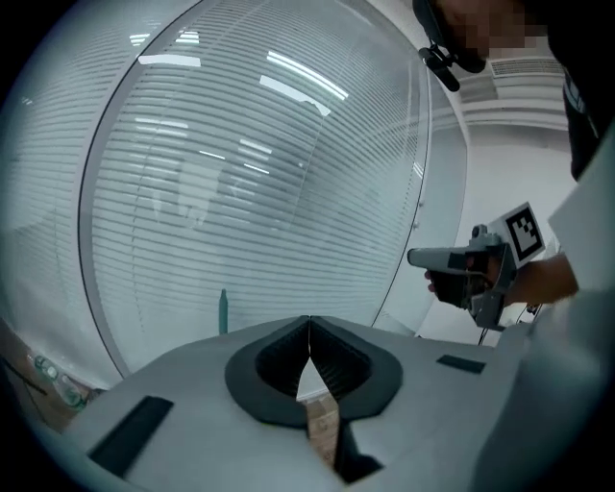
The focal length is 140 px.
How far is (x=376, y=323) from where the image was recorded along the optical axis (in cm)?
72.0

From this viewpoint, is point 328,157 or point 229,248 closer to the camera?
point 229,248

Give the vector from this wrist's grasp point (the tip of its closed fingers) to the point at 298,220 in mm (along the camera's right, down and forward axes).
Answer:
(-36, -123, 284)

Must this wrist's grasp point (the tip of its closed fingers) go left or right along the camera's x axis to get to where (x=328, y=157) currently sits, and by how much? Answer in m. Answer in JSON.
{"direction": "right", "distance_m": 0.049}

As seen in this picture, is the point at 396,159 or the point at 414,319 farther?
the point at 414,319

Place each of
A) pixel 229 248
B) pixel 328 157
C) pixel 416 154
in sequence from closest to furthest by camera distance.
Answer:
pixel 229 248 → pixel 328 157 → pixel 416 154

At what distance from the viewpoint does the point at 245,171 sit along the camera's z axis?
305mm

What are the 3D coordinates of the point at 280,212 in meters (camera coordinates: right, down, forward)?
(-0.074, -0.086, 0.367)

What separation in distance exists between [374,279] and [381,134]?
1.969ft

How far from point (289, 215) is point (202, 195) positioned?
0.220 m

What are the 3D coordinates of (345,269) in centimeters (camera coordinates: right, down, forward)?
(13.5, 8.7, 51.8)

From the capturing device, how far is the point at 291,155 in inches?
13.30

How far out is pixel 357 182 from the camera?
1.454ft

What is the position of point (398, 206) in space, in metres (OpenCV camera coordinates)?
(0.391, -0.173, 0.563)

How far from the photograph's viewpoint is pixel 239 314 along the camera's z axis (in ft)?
1.305

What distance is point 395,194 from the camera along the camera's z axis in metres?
0.538

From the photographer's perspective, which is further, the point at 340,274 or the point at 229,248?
the point at 340,274

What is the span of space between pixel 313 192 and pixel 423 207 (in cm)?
64.8

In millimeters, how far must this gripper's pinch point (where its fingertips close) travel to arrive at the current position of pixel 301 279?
345

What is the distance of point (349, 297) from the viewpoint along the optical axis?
57.0cm

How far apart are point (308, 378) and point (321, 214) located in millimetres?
841

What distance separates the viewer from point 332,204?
1.396 ft

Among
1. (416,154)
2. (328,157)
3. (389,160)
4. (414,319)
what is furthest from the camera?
(414,319)

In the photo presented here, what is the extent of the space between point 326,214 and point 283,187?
0.147m

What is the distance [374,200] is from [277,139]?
0.380 metres

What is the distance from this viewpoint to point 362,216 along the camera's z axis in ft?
1.601

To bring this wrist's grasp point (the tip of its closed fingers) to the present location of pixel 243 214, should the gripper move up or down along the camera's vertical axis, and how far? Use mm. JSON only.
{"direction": "up", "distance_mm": 129}
